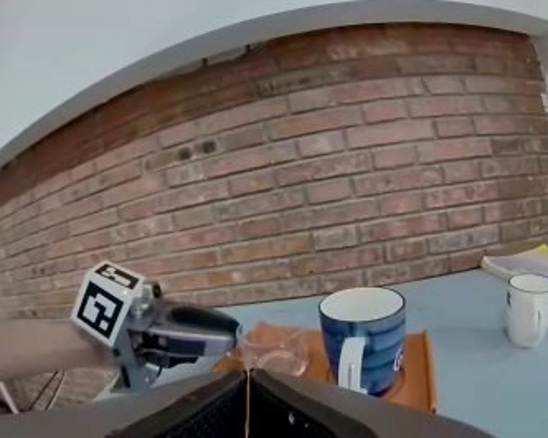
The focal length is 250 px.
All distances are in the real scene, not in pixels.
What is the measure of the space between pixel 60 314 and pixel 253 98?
1.045 m

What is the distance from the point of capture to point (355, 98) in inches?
23.46

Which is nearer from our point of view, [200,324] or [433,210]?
[200,324]

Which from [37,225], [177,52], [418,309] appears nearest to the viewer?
[418,309]

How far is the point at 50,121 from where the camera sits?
1.892 ft

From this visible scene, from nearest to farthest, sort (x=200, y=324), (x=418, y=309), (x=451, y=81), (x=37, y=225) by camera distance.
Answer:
(x=200, y=324), (x=418, y=309), (x=451, y=81), (x=37, y=225)

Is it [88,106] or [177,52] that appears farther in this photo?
[88,106]

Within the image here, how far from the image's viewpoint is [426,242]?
0.601 metres

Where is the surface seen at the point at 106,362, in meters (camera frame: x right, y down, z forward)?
(-0.200, 0.169, 0.229)

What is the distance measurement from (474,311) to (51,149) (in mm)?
1273

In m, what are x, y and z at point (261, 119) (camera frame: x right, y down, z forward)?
(-0.028, -0.251, 0.620)

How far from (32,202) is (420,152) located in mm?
1284

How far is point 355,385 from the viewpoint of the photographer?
15.2 cm

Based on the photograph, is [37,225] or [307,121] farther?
[37,225]

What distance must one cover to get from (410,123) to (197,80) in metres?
0.558

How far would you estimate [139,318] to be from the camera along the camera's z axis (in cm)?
24.0

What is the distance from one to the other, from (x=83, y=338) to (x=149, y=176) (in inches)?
20.60

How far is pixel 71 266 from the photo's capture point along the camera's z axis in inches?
27.91

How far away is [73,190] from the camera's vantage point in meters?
0.686

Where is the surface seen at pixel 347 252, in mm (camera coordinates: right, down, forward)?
(187, 81, 623)

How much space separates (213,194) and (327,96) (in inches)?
14.91

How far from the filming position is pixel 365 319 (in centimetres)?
19.8

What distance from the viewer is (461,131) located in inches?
22.62
